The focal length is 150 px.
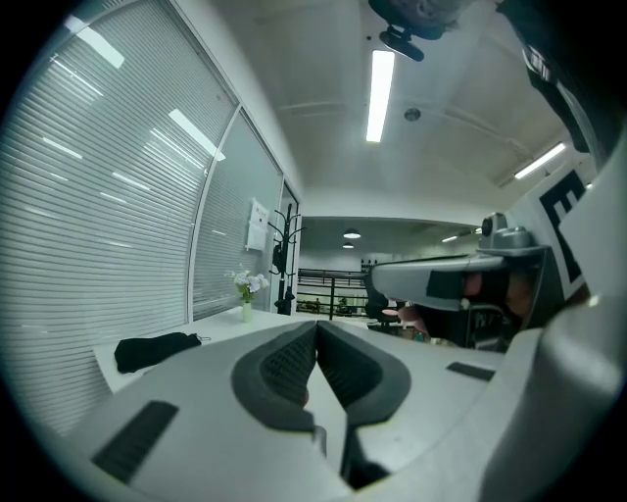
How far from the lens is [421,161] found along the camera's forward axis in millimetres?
2456

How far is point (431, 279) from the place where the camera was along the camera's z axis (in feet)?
0.284

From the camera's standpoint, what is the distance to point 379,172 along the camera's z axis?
2650mm

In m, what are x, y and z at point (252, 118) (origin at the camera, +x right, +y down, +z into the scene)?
(-0.556, -1.183, 1.005)

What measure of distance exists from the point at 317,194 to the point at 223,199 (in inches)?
87.84

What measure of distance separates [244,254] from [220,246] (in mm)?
284

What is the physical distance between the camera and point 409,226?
173.50 inches

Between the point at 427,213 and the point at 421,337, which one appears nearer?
the point at 421,337

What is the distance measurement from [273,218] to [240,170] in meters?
0.717

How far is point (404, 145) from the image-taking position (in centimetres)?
221.1

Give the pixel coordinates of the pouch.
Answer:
[157, 350]

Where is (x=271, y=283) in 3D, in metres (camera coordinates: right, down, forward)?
(-0.513, 0.420, 1.726)

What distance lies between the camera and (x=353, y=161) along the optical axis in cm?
273.7

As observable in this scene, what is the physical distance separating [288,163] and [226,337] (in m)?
2.263

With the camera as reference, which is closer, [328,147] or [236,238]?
[236,238]

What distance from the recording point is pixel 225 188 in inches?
36.67

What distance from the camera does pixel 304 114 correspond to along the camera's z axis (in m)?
1.741

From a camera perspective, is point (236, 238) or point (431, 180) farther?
point (431, 180)
